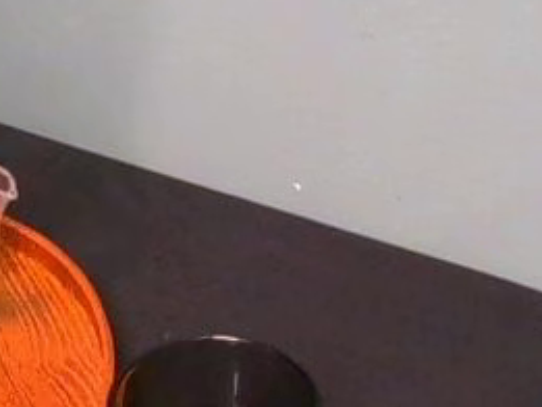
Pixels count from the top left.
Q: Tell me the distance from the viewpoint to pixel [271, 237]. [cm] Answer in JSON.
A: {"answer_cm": 45.1}
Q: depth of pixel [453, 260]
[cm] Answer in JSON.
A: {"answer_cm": 44.3}
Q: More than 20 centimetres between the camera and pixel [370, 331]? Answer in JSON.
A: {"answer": true}
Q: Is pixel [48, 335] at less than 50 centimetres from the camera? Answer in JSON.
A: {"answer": true}
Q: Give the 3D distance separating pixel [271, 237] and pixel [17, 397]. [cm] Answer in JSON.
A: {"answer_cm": 17.6}
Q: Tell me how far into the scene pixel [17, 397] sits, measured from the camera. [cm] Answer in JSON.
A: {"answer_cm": 31.9}
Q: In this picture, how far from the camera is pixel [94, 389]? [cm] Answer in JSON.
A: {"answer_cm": 32.5}
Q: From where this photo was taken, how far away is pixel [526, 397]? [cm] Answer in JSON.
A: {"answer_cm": 33.7}
